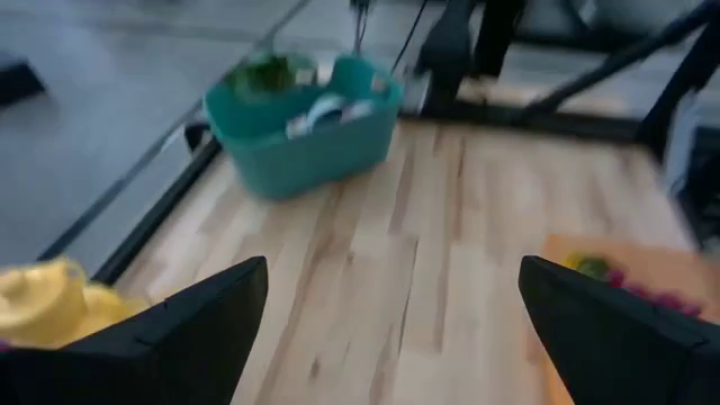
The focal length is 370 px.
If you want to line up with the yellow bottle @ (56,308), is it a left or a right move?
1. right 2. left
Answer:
2
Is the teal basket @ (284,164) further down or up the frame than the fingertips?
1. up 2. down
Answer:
1
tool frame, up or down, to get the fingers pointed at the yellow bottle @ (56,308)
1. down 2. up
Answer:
1
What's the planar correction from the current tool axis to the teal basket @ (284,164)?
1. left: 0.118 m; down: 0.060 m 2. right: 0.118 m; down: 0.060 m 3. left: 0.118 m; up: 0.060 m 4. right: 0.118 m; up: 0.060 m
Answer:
1
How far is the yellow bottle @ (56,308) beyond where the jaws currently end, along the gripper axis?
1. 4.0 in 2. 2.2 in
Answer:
1
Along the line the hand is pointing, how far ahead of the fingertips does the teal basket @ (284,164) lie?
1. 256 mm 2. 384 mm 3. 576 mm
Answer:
2
